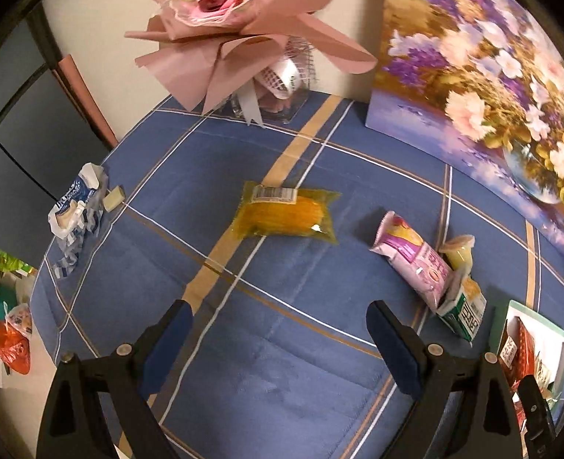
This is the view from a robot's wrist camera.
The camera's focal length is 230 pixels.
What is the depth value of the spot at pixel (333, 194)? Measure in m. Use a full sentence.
The distance from the camera to the spot at pixel (333, 194) is 0.239 m.
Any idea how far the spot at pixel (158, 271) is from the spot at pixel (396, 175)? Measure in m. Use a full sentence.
A straight line from the spot at pixel (158, 271) to the spot at pixel (396, 175) would be 0.337 m long.
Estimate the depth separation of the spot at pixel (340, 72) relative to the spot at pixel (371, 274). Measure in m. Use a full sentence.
Relative to the spot at pixel (371, 274), the spot at pixel (340, 72) is further back by 0.115 m.
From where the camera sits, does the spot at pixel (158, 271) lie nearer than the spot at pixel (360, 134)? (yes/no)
yes
